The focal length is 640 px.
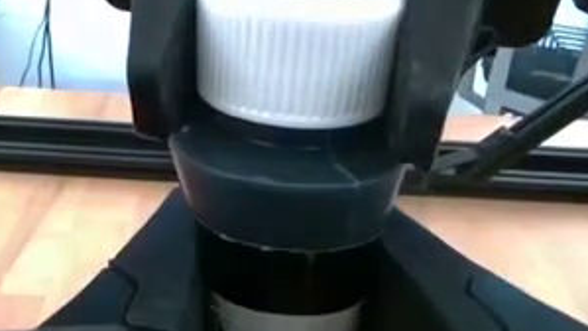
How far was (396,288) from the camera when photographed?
8.0 centimetres

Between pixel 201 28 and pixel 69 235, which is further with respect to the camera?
pixel 69 235

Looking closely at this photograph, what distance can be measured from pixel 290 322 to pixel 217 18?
4.0 cm

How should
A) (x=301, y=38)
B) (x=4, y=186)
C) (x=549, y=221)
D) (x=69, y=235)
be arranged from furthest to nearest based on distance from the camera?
(x=549, y=221) > (x=4, y=186) > (x=69, y=235) > (x=301, y=38)

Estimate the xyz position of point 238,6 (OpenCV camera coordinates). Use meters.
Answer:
(-0.006, -0.018, 0.072)

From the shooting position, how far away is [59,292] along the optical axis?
17.08 inches

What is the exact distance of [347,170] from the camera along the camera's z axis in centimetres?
7.7

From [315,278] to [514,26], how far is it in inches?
3.15

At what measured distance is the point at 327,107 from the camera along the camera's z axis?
0.248 ft

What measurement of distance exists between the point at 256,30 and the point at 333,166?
1.8 cm

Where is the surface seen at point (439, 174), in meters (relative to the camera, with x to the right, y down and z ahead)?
(0.127, 0.006, 0.594)

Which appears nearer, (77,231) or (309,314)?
(309,314)

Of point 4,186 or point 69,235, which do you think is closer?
point 69,235

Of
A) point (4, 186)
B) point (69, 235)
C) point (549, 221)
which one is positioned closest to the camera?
point (69, 235)

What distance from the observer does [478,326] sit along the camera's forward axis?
0.067m

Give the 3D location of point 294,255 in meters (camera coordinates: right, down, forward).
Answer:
(0.000, 0.011, 0.081)

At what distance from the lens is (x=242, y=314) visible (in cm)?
8.6

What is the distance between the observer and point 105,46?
291.9 cm

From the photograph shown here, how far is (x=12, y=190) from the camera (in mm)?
527

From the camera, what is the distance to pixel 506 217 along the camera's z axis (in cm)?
58.0

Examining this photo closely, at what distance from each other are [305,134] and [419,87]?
0.014m

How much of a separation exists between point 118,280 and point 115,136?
1.778 ft
